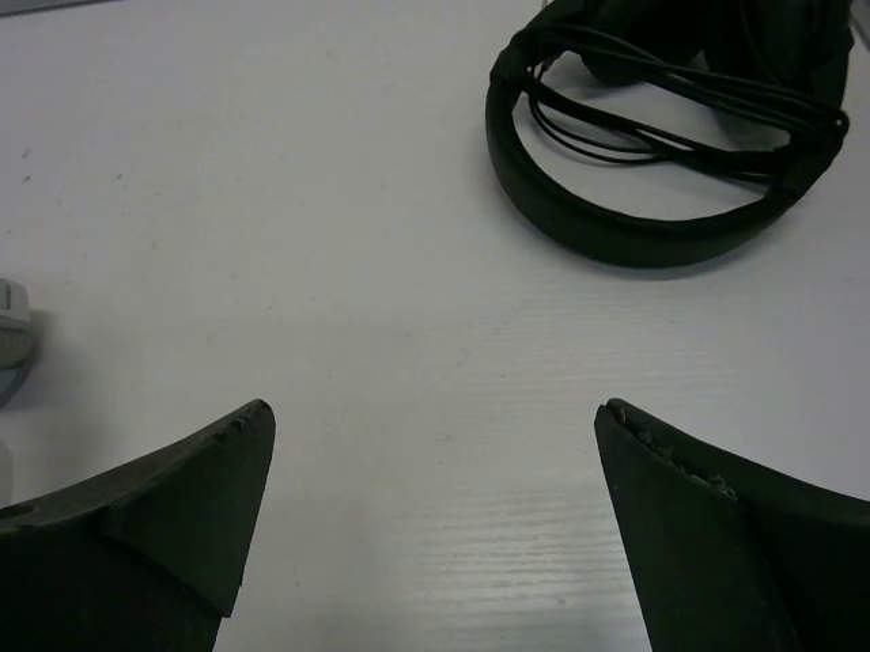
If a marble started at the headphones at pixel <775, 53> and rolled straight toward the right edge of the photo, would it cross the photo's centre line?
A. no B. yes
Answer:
A
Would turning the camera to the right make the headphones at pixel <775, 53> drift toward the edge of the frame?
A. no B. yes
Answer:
A
